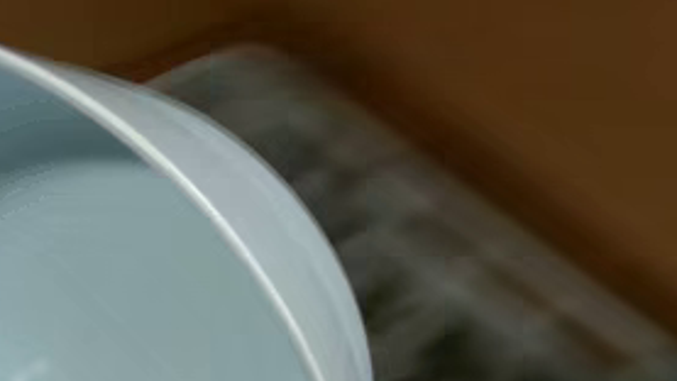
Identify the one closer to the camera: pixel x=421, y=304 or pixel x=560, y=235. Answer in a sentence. Comparing pixel x=421, y=304 with pixel x=560, y=235, the nearer to the camera is pixel x=421, y=304.
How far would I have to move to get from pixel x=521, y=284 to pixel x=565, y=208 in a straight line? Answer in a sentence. A straight line from pixel x=521, y=284 to pixel x=565, y=208 would be 119 mm long.
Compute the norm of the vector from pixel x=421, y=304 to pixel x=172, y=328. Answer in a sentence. A string stretched from pixel x=421, y=304 to pixel x=172, y=328 would measure 324 mm.
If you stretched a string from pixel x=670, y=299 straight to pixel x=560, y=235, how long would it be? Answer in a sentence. Measured in 3D, the distance from pixel x=670, y=299 to pixel x=560, y=235 is 89 mm.
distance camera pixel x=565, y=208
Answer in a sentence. In this image, the depth of pixel x=565, y=208 is roughly 563 mm.
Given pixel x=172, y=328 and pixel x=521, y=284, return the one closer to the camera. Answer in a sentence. Between pixel x=172, y=328 and pixel x=521, y=284, the one more in the foreground is pixel x=172, y=328.
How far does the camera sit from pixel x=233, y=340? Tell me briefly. Judging by eye, pixel x=233, y=340 is 136 mm from the camera.
